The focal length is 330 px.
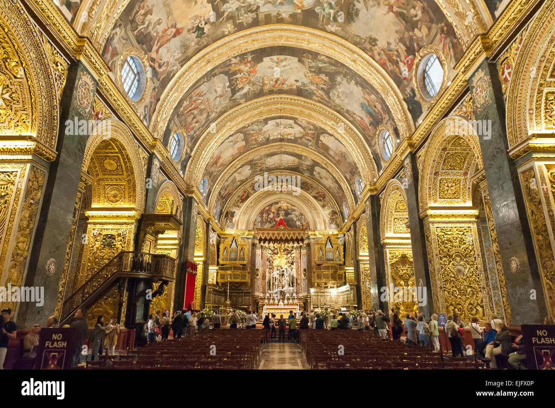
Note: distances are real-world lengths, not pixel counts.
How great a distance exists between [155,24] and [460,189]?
12.4 metres

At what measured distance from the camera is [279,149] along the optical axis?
2503 cm

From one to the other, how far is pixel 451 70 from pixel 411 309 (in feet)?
33.4

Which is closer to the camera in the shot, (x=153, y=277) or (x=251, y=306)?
(x=153, y=277)

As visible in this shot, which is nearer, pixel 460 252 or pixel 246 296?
pixel 460 252

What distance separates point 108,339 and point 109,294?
1638mm

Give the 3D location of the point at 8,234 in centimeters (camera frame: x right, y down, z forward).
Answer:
(-533, 60, 649)

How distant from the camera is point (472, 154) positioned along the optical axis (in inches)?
448

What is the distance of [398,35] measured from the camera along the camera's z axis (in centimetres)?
1200

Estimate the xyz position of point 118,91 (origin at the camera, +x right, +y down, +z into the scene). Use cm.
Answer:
(-508, -359, 1047)

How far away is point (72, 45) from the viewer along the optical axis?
8.16 m

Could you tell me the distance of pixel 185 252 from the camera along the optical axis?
17.1 metres

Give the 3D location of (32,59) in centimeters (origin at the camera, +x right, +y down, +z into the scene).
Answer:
(-522, -307, 698)

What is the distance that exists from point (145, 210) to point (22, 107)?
5883mm

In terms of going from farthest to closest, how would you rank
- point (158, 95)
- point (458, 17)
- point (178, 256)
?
point (178, 256) → point (158, 95) → point (458, 17)

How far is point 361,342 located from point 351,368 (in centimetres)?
412

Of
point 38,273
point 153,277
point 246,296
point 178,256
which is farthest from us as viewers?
point 246,296

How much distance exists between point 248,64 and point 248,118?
4.27m

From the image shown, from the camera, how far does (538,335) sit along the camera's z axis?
17.2 feet

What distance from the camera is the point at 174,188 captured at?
16219mm

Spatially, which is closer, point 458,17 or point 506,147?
point 506,147

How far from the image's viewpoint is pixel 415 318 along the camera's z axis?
13656 mm

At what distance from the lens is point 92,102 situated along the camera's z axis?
29.5 feet
